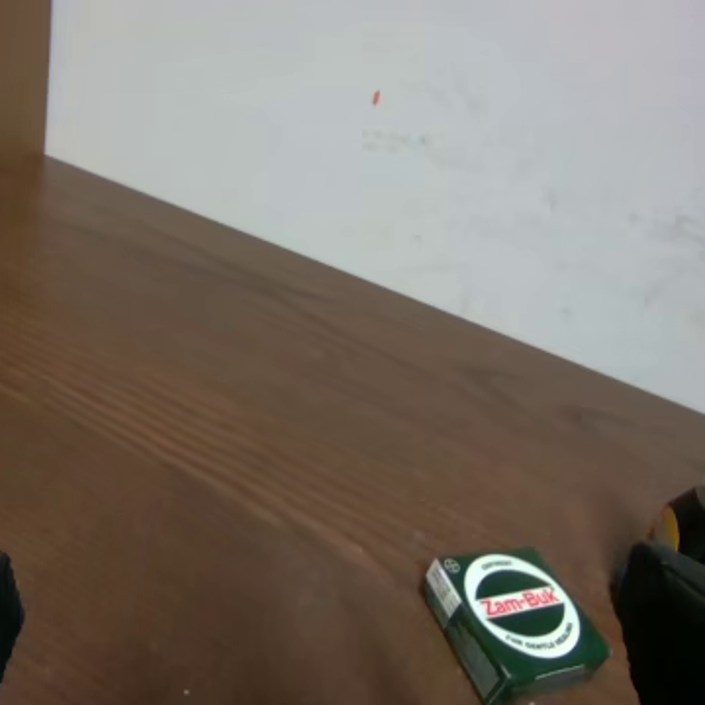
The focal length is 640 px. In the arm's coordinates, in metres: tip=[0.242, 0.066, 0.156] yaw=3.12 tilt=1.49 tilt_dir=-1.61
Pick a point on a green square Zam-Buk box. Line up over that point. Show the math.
Green square Zam-Buk box: pixel (523, 637)
Where the gripper would land: below the image
Offset right in the image ~ 0.140 m
Offset up in the image ~ 0.113 m
Image right, in the arm's axes = (cos(yaw), sin(yaw)) = (cos(3.12), sin(3.12)) = (-1.000, 0.022)
Image up, in the arm's axes = (-sin(yaw), cos(yaw)) = (-0.022, -1.000)
Move = offset right * image right + offset up * image up = 0.140 * (-1.000, 0.022) + 0.113 * (-0.022, -1.000) = (-0.142, -0.110) m
Goal = tip + move = (0.242, 0.066) + (-0.142, -0.110) = (0.100, -0.044) m
Distance to move = sqrt((-0.142)**2 + (-0.110)**2) = 0.180 m
Lined up already (within 0.02 m)? 0.180 >= 0.02, so no
